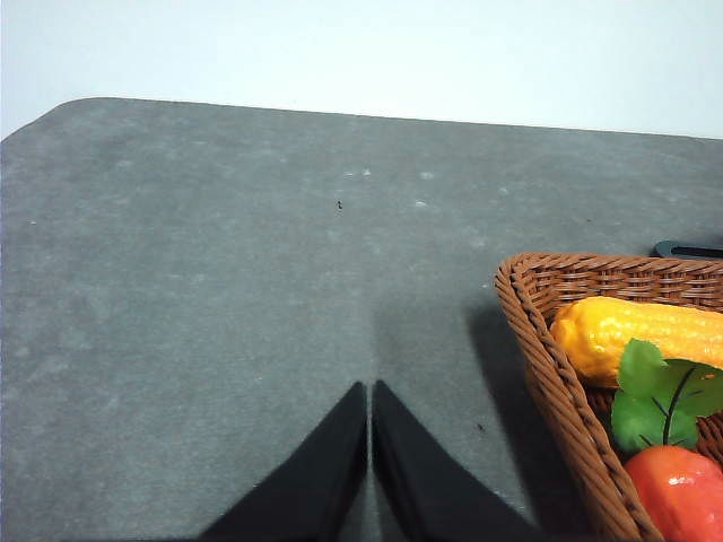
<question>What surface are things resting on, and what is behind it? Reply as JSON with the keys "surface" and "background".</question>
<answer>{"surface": "mottled dark grey tabletop", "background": "plain white"}</answer>
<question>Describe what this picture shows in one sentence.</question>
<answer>A brown wicker basket holding a yellow corn cob, a green leaf and a round red item sits at the right of a mostly bare grey surface, with dark gripper fingers at the bottom of the view.</answer>
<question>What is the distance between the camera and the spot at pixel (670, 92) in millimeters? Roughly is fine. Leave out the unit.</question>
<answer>742</answer>
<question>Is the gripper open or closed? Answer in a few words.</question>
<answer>Closed, or very nearly so.</answer>
